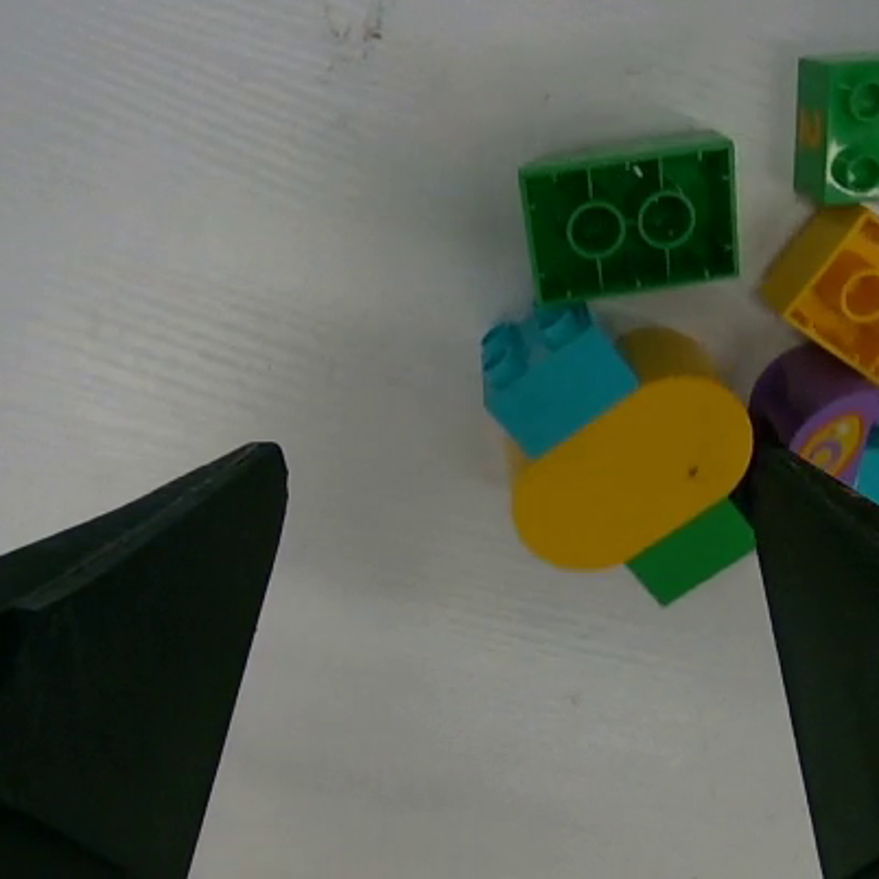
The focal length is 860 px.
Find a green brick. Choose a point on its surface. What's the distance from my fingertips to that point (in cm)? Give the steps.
Where the fingertips would meet: at (512, 465), depth ≈ 14.9 cm
Green brick: at (637, 217), depth ≈ 18.8 cm
Ahead = object depth - fingertip depth = 18.8 - 14.9 = 3.9 cm
Right of the fingertips ≈ 2.6 cm
Down from the fingertips ≈ -5.0 cm
Total distance = sqrt(ahead^2 + right^2 + down^2) = sqrt(3.9^2 + 2.6^2 + (-5.0)^2) = 6.9 cm
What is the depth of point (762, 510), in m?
0.14
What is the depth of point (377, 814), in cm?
28.5
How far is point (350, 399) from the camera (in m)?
0.22
